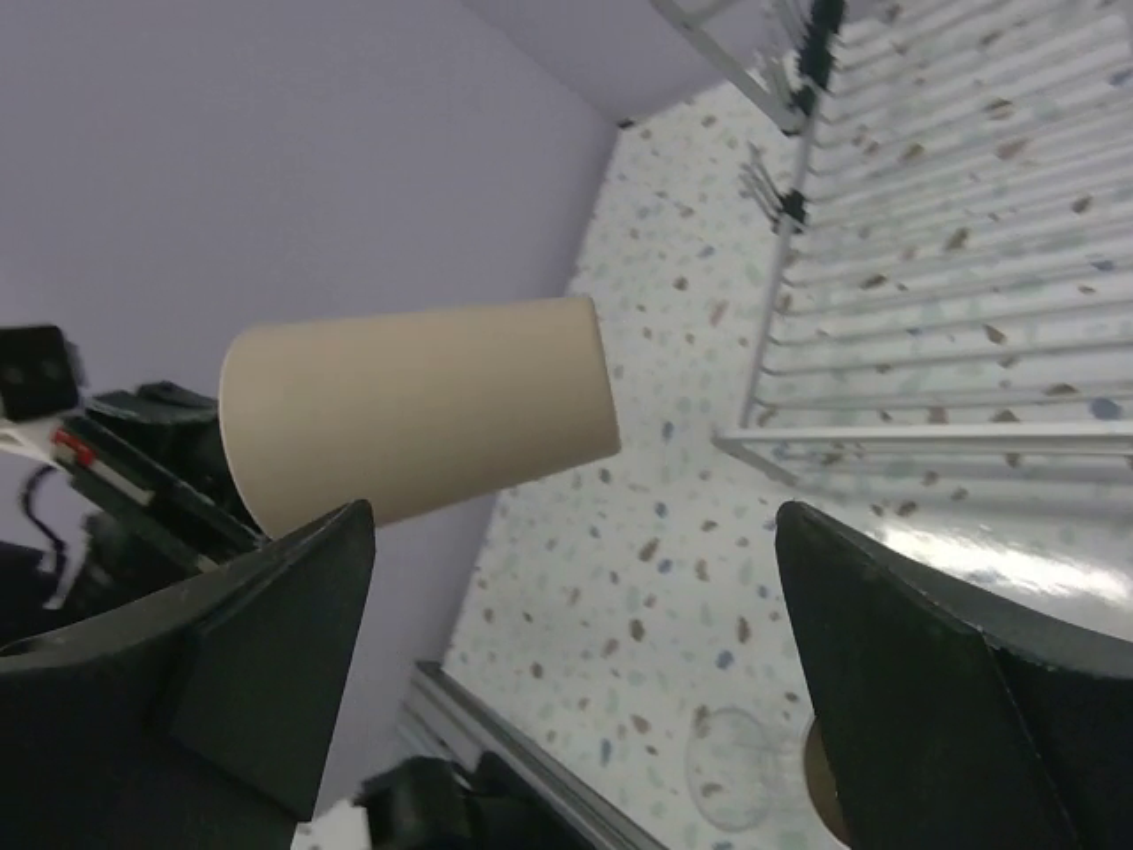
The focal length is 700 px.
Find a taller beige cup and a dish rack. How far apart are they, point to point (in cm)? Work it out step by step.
Taller beige cup: pixel (411, 411), depth ~ 23.0 cm
Dish rack: pixel (946, 317), depth ~ 45.5 cm
Offset across the image ~ 30.4 cm
Depth offset = 45.5 - 23.0 = 22.5 cm
Total distance = sqrt(offset across the image**2 + depth offset**2) = sqrt(30.4**2 + 22.5**2) = 37.8 cm
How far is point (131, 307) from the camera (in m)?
0.64
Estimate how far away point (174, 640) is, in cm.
7.9
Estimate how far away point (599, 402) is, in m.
0.24
